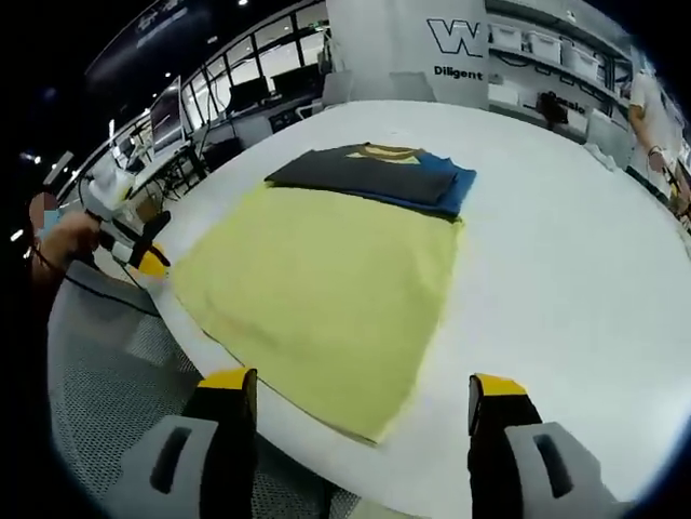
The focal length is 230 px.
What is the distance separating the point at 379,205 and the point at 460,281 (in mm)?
142

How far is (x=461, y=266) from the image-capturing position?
0.201m

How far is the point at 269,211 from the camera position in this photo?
0.314 meters

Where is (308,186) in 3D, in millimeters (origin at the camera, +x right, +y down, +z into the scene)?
(-75, -131, 341)

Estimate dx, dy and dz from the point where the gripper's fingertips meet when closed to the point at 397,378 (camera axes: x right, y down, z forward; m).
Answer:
(0.019, 0.023, 0.018)

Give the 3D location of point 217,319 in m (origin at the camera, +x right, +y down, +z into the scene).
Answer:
(-0.144, 0.053, 0.202)

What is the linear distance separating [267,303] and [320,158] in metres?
0.324

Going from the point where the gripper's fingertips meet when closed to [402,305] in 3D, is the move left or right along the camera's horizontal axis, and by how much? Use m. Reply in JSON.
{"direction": "right", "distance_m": 0.027}

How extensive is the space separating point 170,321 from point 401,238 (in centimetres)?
29.7

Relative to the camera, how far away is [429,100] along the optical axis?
1571 millimetres

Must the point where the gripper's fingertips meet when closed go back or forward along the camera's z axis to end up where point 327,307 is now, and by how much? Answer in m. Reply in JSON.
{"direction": "forward", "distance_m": 0.067}

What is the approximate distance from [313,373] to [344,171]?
1.008ft

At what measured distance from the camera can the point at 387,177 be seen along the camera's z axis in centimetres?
31.7

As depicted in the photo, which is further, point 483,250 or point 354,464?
point 483,250

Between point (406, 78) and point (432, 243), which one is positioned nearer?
point (432, 243)

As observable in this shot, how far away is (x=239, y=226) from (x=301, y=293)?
17.9 centimetres

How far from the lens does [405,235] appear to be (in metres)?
0.238

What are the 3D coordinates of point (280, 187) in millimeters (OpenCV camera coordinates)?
(-130, -140, 361)

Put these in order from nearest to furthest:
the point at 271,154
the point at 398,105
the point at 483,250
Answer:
1. the point at 483,250
2. the point at 271,154
3. the point at 398,105

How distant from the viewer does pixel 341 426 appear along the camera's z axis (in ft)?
0.422

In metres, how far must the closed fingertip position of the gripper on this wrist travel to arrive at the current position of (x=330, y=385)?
0.047

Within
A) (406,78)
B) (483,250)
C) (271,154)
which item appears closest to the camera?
(483,250)

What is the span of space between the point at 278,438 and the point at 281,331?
0.302 ft

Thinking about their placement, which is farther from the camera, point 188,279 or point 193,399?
point 188,279

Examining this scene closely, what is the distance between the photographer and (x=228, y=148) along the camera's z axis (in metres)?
2.034

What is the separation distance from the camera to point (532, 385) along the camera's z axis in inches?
4.62

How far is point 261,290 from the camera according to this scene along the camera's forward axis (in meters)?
0.218
